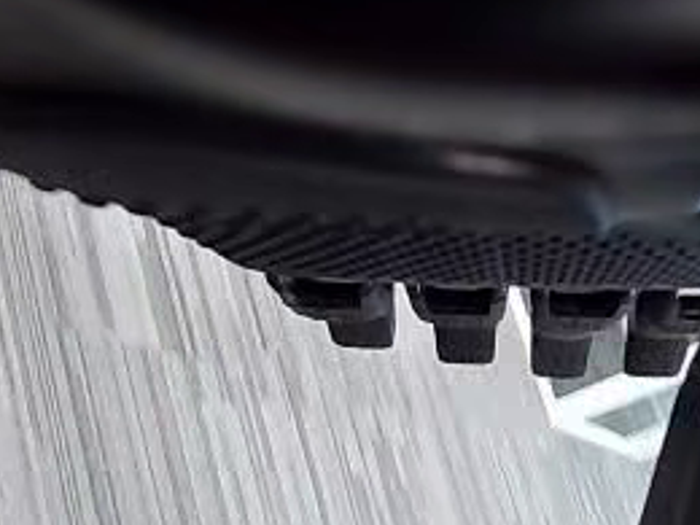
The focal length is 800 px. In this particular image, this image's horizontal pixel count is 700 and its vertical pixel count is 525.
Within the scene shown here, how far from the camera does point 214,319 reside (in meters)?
1.25

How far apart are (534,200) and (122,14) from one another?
0.090 feet

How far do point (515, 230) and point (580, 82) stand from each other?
0.054 ft

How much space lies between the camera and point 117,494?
0.96 metres

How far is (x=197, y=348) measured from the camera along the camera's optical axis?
119.3 cm

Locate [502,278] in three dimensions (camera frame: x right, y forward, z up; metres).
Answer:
(0.015, 0.083, -0.001)

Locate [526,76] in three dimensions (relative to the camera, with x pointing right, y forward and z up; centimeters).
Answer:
(1.1, 5.2, 1.1)

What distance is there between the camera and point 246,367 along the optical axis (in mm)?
1261

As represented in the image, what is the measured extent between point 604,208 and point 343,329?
71 millimetres

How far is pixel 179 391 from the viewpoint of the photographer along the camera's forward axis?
3.684ft

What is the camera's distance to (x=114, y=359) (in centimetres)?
106.5

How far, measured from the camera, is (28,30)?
57 mm

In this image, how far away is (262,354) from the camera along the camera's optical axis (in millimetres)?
1303

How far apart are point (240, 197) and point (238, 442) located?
1.14 m

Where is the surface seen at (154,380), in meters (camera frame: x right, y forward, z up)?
(-0.245, 1.099, -0.156)

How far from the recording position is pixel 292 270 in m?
0.09
